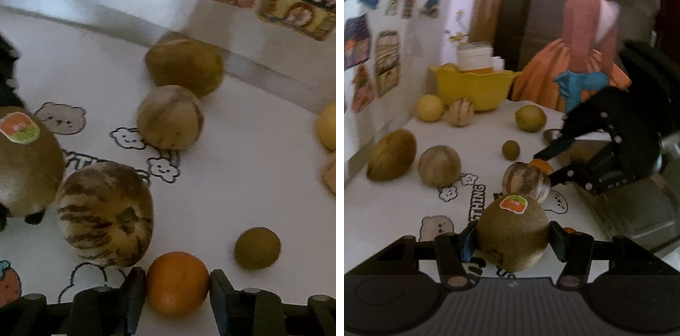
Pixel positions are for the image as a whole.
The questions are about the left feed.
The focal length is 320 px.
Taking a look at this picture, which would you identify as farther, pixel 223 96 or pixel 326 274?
pixel 223 96

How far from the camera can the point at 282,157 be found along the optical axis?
28.0cm

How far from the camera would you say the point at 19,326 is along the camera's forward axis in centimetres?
6.6

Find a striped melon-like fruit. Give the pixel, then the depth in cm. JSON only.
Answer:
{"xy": [106, 215], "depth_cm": 13.7}

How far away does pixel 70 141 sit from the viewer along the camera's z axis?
0.691ft

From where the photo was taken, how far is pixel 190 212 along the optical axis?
20.7cm

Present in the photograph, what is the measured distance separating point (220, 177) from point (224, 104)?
9.3 cm

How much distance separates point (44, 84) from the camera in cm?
23.6

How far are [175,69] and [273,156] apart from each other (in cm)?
11.5

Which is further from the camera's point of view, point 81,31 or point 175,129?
point 81,31

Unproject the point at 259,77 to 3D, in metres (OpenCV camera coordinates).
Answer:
(0.099, -0.101, 0.329)

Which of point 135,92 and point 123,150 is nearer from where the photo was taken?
point 123,150

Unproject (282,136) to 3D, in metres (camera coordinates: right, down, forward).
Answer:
(0.113, -0.033, 0.300)

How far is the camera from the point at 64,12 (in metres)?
0.298

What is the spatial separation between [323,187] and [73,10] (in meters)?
0.308

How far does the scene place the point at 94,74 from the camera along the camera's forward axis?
10.33 inches

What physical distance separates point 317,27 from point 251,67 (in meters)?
0.086

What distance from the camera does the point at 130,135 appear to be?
232 mm
